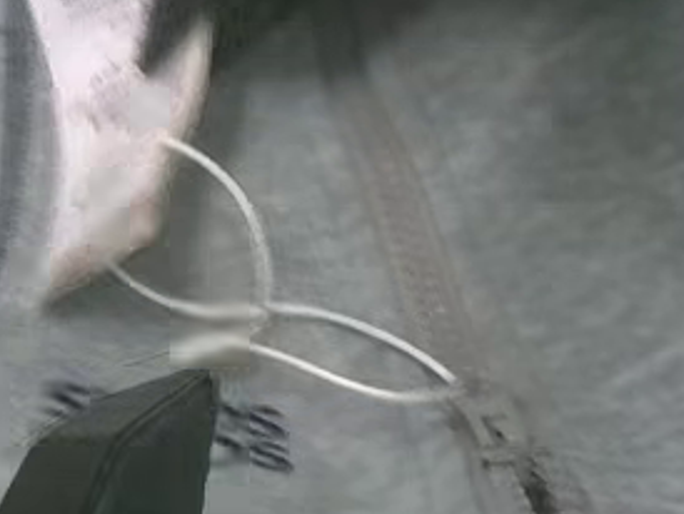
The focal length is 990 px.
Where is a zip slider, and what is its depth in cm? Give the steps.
Position in the image: (495, 425)
Endpoints: (477, 387), (513, 463)
Size in the image = sqrt((513 - 477)^2 + (463 - 387)^2) = 84 px
Actual size ≈ 1.4 cm
Distance = focal length * actual size / size in the image = 990 * 1.4 / 84 = 16.5 cm
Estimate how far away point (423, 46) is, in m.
0.203
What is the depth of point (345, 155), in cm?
19.2
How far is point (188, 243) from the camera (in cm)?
18.3
